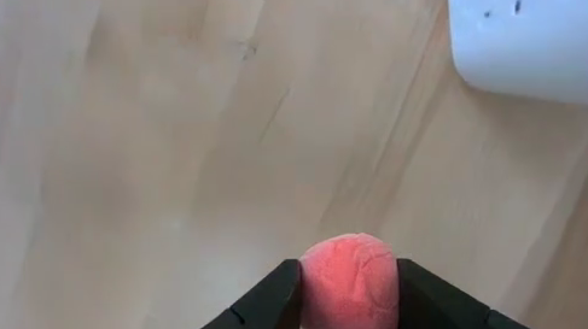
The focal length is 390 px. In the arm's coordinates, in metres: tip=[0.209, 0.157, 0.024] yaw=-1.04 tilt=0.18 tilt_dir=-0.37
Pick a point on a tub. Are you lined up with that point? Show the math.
Tub: at (569, 46)
Spot straight below the gripper: (354, 280)
Offset right in the image: about 0.038 m
Offset up in the image: about 0.058 m
Image right, in the arm's axes = (cos(yaw), sin(yaw)) = (cos(-1.04), sin(-1.04)) = (0.506, -0.862)
Image up, in the arm's axes = (-sin(yaw), cos(yaw)) = (0.862, 0.506)
Move = offset right * image right + offset up * image up = 0.038 * (0.506, -0.862) + 0.058 * (0.862, 0.506) = (0.069, -0.003) m
Goal = tip + move = (0.209, 0.157) + (0.069, -0.003) = (0.278, 0.154) m
Distance to move = sqrt(0.069^2 + (-0.003)^2) = 0.069 m
Lined up (within 0.02 m)? 0.069 >= 0.02, so no
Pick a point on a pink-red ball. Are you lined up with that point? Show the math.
Pink-red ball: at (348, 288)
Spot straight below the gripper: (354, 280)
Offset right in the image: about -0.004 m
Offset up in the image: about 0.005 m, after correcting for the viewing angle (in raw pixels, the point is below the landing spot)
Image right, in the arm's axes = (cos(yaw), sin(yaw)) = (cos(-1.04), sin(-1.04)) = (0.506, -0.862)
Image up, in the arm's axes = (-sin(yaw), cos(yaw)) = (0.862, 0.506)
Move = offset right * image right + offset up * image up = -0.004 * (0.506, -0.862) + 0.005 * (0.862, 0.506) = (0.002, 0.006) m
Goal = tip + move = (0.209, 0.157) + (0.002, 0.006) = (0.211, 0.163) m
Distance to move = sqrt(0.002^2 + 0.006^2) = 0.006 m
Lined up (within 0.02 m)? 0.006 < 0.02, so yes
